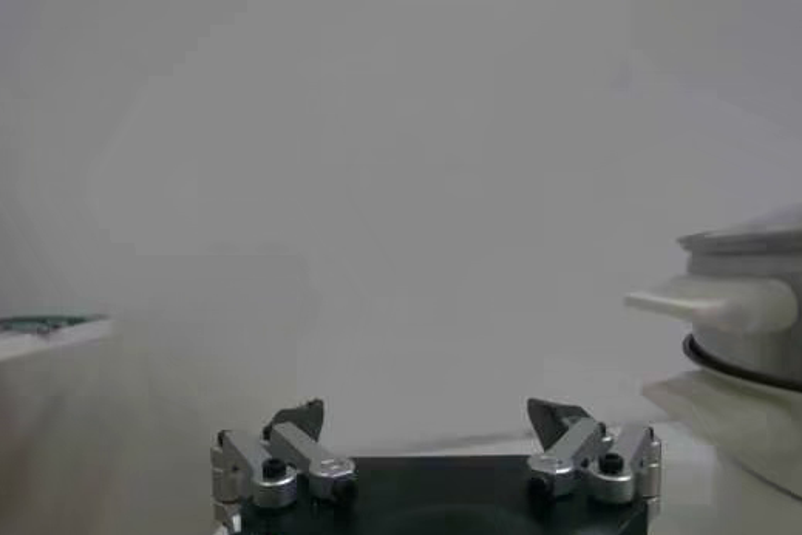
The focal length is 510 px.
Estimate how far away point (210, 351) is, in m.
0.620
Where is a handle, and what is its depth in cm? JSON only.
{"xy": [730, 305], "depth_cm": 23.3}
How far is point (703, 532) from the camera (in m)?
0.375
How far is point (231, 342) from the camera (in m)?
0.618
